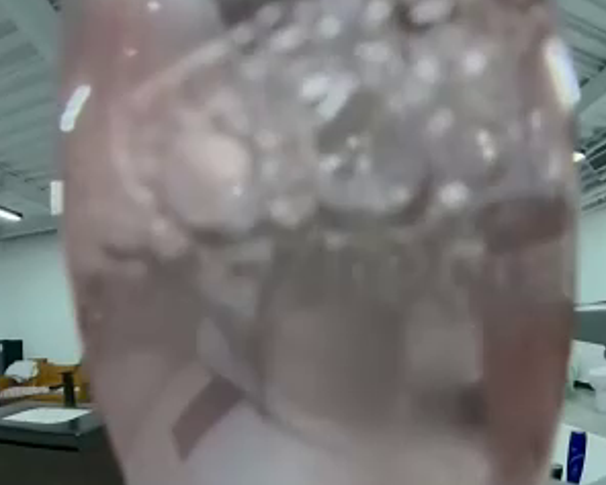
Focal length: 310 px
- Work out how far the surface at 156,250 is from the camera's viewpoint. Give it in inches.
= 3.1
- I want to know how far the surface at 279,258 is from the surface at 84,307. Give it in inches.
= 2.4
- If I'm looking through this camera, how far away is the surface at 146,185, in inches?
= 3.2
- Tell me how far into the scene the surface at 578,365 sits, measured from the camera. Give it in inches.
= 113.9
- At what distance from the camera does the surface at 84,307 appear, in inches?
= 3.3
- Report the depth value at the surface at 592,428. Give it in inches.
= 67.1
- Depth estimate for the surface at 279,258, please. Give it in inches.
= 2.8
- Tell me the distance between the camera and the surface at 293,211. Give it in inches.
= 2.8
